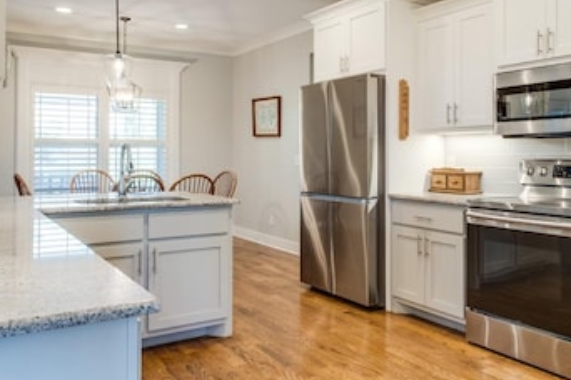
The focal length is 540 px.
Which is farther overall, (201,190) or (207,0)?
(201,190)

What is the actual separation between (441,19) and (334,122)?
3.53ft

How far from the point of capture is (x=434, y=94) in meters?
3.80

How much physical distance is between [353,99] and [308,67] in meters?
1.81

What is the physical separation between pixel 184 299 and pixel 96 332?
2.23 meters

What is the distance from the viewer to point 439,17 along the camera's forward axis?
3.74m

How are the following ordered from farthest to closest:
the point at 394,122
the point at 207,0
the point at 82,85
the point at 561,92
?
the point at 82,85, the point at 207,0, the point at 394,122, the point at 561,92

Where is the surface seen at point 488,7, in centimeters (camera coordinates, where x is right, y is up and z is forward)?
(131, 118, 340)

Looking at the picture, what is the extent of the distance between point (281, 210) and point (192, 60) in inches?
91.8

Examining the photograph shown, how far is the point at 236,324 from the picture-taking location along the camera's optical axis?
11.9 ft

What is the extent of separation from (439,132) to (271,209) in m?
2.97

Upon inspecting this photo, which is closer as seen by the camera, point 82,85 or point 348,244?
point 348,244

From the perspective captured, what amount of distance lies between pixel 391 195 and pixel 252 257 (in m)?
2.37

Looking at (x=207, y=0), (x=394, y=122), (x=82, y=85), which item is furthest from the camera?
(x=82, y=85)

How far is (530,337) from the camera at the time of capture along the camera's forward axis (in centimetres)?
293

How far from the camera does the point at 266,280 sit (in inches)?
190

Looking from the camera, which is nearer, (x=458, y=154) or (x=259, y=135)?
(x=458, y=154)

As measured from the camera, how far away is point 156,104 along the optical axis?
6.74 metres

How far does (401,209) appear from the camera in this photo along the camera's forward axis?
3.79 metres

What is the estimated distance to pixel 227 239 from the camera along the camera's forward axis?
3.37 meters

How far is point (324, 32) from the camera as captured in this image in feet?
14.5

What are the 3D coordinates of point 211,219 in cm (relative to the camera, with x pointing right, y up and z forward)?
(-45, -17, 328)

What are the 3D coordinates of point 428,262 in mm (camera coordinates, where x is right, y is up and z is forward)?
(937, -469, 3598)
